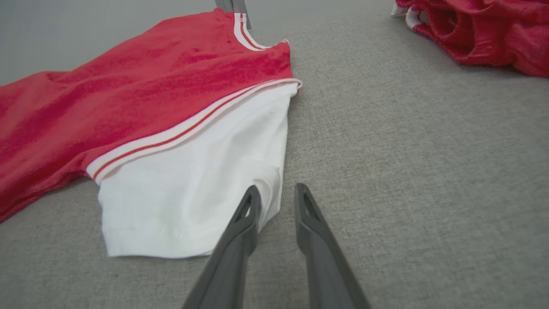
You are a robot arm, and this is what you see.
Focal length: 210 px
Q: What's the range from the camera to pixel (400,239)?
1) 2.9 centimeters 2) 5.1 centimeters 3) 1.6 centimeters 4) 8.9 centimeters
A: 4
Q: i need the depth for pixel (239,153)
1) 8.1 centimeters 2) 23.9 centimeters 3) 16.7 centimeters 4) 11.7 centimeters
A: 4
Q: Is pixel (169,235) located more distant from the camera compared to pixel (160,171)?
1) No 2) Yes
A: 1
Q: How far does the camera sit from pixel (53,129)?
1) 5.0 centimeters 2) 11.3 centimeters 3) 17.1 centimeters 4) 7.5 centimeters
A: 3
Q: From where this photo was taken, how far away is pixel (331,28)?
1) 61.3 centimeters 2) 23.1 centimeters 3) 37.6 centimeters
A: 2
Q: Work out how far pixel (388,27) is from the camera's viewpoint.
1) 55.2 centimeters 2) 33.9 centimeters 3) 20.8 centimeters
A: 3
